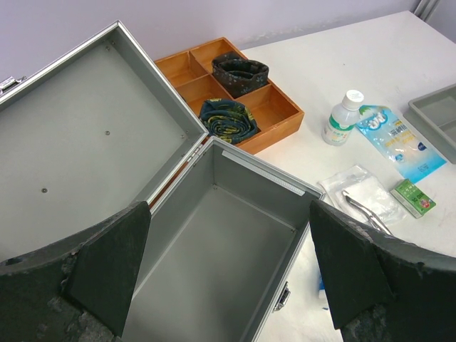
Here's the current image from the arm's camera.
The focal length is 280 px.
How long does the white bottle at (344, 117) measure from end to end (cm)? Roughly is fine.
10 centimetres
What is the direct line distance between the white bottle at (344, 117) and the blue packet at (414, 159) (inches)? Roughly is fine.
6 inches
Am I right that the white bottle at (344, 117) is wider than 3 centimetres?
yes
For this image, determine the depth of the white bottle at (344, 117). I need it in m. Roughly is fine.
0.45 metres
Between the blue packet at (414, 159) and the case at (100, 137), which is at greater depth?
the blue packet
